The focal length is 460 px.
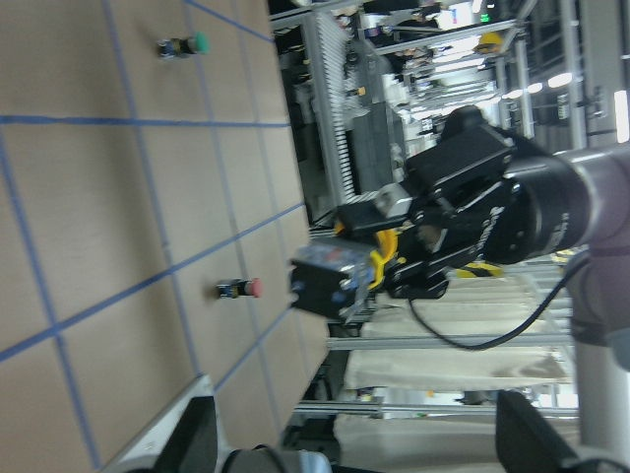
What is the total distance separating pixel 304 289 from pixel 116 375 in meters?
0.348

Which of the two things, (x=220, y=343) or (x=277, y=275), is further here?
(x=277, y=275)

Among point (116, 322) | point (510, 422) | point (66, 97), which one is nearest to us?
point (510, 422)

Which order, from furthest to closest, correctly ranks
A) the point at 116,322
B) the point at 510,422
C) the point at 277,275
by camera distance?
the point at 277,275 → the point at 116,322 → the point at 510,422

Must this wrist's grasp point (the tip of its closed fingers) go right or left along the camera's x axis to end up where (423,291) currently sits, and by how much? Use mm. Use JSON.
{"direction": "right", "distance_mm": 71}

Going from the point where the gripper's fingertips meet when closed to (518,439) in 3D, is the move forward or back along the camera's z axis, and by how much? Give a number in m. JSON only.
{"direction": "back", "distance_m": 0.032}

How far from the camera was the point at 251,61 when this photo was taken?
896 mm

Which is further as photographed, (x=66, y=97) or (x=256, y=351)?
(x=256, y=351)

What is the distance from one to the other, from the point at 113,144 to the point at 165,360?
0.966 feet

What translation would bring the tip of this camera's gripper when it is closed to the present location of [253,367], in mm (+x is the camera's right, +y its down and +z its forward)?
(-135, 187, 689)

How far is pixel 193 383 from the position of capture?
2.224 ft

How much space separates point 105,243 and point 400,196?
0.385 metres

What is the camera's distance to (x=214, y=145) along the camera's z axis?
2.511 feet

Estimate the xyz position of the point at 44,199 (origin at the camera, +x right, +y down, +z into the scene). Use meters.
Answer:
(-0.286, -0.038, 0.473)

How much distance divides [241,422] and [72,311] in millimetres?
420

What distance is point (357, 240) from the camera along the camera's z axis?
1.095 feet

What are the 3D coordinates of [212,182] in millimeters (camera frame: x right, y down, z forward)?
(-177, -88, 753)

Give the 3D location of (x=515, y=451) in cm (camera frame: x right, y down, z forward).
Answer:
(5.7, 6.2, 13.1)

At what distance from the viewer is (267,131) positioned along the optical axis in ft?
3.079

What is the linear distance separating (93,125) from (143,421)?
14.66 inches

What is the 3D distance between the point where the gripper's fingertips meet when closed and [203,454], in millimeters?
55

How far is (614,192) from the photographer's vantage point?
0.346 meters

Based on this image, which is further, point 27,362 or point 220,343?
point 220,343

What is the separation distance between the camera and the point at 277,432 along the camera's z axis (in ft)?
3.020

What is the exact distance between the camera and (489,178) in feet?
1.027

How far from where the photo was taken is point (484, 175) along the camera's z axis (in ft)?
1.014

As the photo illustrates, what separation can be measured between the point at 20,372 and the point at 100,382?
10.1 centimetres
